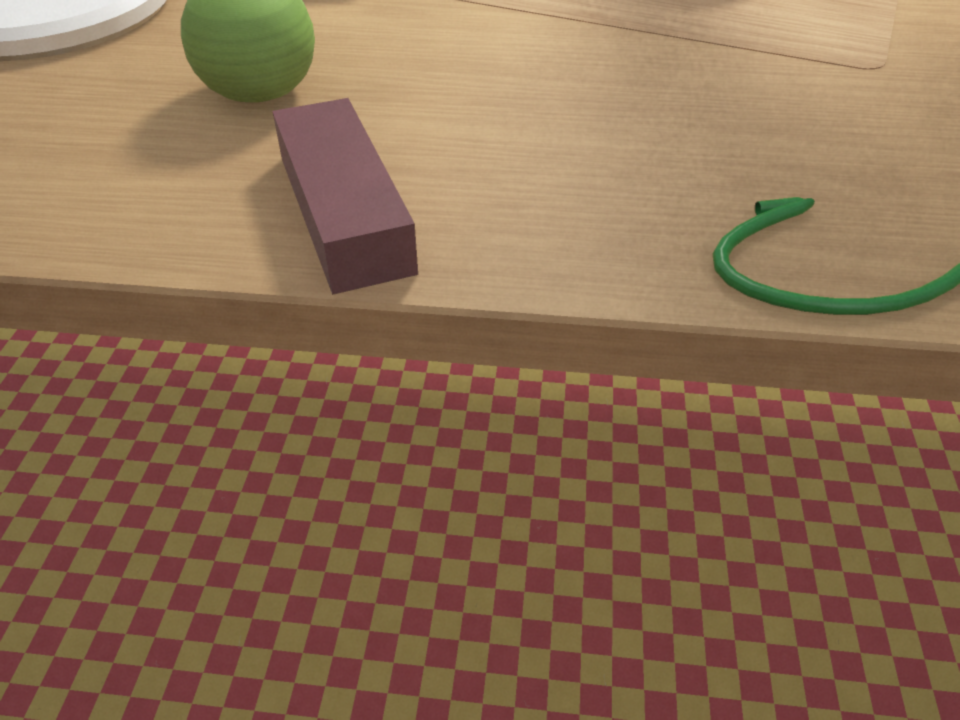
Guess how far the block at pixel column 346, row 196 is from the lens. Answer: around 32.4cm
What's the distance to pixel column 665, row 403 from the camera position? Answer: around 114.7cm
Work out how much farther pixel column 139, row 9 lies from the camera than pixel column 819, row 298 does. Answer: around 17.3cm
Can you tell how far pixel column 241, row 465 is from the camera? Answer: around 107.5cm
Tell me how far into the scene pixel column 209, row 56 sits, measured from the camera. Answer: around 38.9cm
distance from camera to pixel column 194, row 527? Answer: around 100.9cm
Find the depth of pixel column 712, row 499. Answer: around 103.5cm
